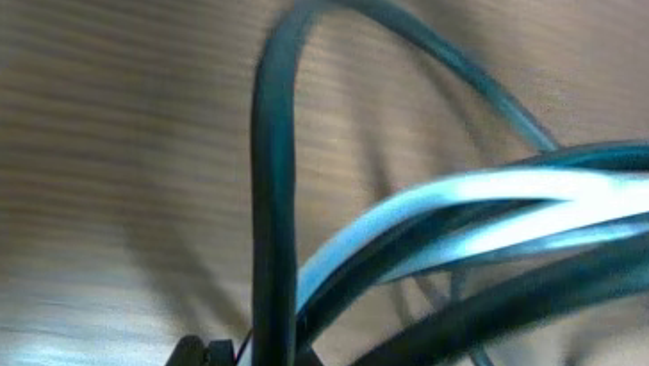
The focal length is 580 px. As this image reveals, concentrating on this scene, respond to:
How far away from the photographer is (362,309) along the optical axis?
0.173 meters

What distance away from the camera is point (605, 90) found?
0.233 meters

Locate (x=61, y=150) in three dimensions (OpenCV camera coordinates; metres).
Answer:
(-0.062, -0.008, 0.130)

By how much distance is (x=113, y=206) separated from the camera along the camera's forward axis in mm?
137

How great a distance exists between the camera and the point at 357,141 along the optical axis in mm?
175

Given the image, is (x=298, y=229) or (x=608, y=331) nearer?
(x=298, y=229)

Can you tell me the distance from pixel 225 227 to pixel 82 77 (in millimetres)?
53

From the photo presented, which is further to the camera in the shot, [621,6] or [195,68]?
[621,6]

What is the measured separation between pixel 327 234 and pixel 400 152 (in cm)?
3.5

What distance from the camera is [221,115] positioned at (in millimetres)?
151

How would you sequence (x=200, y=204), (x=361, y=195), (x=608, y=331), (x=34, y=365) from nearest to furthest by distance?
(x=34, y=365) → (x=200, y=204) → (x=361, y=195) → (x=608, y=331)

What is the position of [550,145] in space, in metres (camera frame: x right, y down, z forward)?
(0.079, -0.014, 0.218)

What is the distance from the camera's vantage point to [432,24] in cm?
18.9

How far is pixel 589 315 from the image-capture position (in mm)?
230

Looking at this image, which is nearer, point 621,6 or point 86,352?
point 86,352

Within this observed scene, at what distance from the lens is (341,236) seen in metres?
0.144

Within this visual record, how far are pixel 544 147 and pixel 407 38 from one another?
69mm

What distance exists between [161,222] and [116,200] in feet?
0.042

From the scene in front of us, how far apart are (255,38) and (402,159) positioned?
5.9 centimetres

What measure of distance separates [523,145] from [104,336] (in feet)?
0.494

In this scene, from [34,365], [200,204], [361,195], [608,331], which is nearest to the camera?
[34,365]

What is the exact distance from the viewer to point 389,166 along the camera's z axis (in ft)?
0.593

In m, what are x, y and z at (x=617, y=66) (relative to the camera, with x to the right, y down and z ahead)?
(0.111, -0.045, 0.237)
